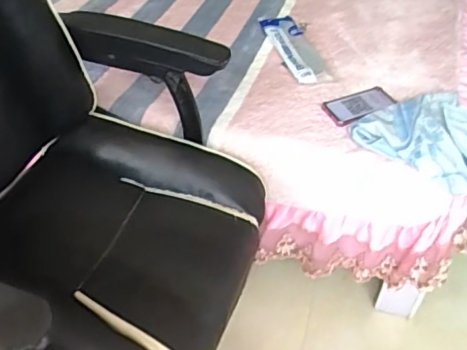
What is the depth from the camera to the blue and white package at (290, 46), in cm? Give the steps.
Opposite edges: (274, 17), (318, 82)
True span across the line of sight ≈ 20.7 cm
Span in the image = √((318 − 274)² + (82 − 17)²) = 78 px
Focal length ≈ 510 px
Distance = focal length × true span ÷ span in the image = 510 × 20.7 ÷ 78 = 135.3 cm
